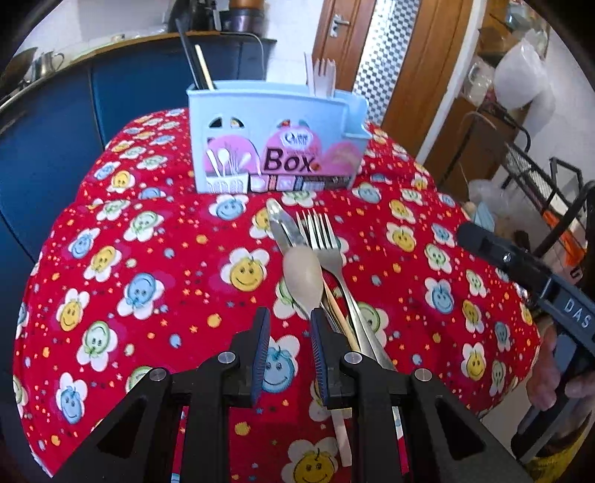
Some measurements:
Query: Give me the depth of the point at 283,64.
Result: 1.141 m.
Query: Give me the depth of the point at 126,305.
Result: 0.136 m.
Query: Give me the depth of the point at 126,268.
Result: 0.154 m.
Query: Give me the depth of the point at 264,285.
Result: 0.168 m.
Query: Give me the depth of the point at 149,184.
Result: 0.237 m.
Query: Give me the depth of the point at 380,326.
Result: 0.158 m.
